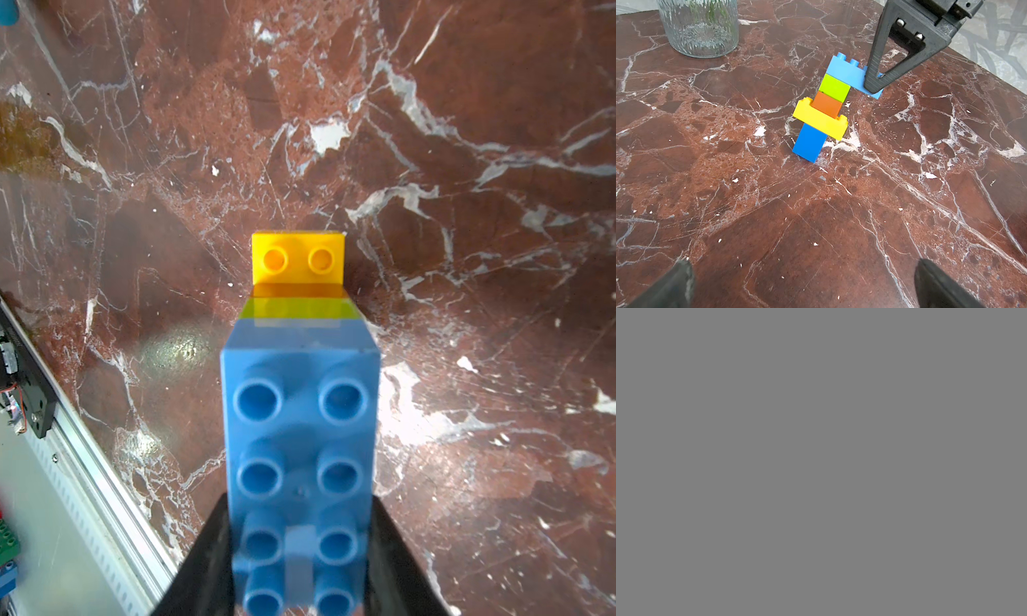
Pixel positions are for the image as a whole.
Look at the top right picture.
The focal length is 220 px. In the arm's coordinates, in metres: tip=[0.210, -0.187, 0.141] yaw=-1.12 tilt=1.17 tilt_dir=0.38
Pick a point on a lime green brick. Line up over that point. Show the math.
Lime green brick: pixel (834, 86)
Where the gripper would land: (780, 307)
Gap right in the picture ≈ 0.042 m
Gap up in the picture ≈ 0.184 m
Picture right, in the arm's axes = (cos(yaw), sin(yaw)) = (cos(-1.12), sin(-1.12)) = (0.436, -0.900)
Picture up, in the arm's axes = (-sin(yaw), cos(yaw)) = (0.900, 0.436)
Move = gap right × picture right + gap up × picture up = 0.042 × (0.436, -0.900) + 0.184 × (0.900, 0.436) = (0.184, 0.042) m
New position = tip + move = (0.210, -0.187) + (0.184, 0.042) = (0.394, -0.145) m
Length of the move = √(0.184² + 0.042²) = 0.189 m
Lined up already (within 0.02 m)? 0.189 ≥ 0.02, so no
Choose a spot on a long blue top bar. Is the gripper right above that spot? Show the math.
Long blue top bar: pixel (846, 69)
Where the gripper would land: (780, 307)
Gap right in the picture ≈ 0.053 m
Gap up in the picture ≈ 0.193 m
Picture right, in the arm's axes = (cos(yaw), sin(yaw)) = (cos(-1.12), sin(-1.12)) = (0.436, -0.900)
Picture up, in the arm's axes = (-sin(yaw), cos(yaw)) = (0.900, 0.436)
Move = gap right × picture right + gap up × picture up = 0.053 × (0.436, -0.900) + 0.193 × (0.900, 0.436) = (0.197, 0.036) m
New position = tip + move = (0.210, -0.187) + (0.197, 0.036) = (0.407, -0.151) m
Length of the move = √(0.197² + 0.036²) = 0.200 m
Lined up (within 0.02 m)? 0.200 ≥ 0.02, so no
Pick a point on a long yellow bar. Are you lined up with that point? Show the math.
Long yellow bar: pixel (819, 117)
Where the gripper would land: (780, 307)
Gap right in the picture ≈ 0.031 m
Gap up in the picture ≈ 0.169 m
Picture right, in the arm's axes = (cos(yaw), sin(yaw)) = (cos(-1.12), sin(-1.12)) = (0.436, -0.900)
Picture up, in the arm's axes = (-sin(yaw), cos(yaw)) = (0.900, 0.436)
Move = gap right × picture right + gap up × picture up = 0.031 × (0.436, -0.900) + 0.169 × (0.900, 0.436) = (0.166, 0.046) m
New position = tip + move = (0.210, -0.187) + (0.166, 0.046) = (0.376, -0.141) m
Length of the move = √(0.166² + 0.046²) = 0.172 m
Lined up (within 0.02 m)? 0.172 ≥ 0.02, so no
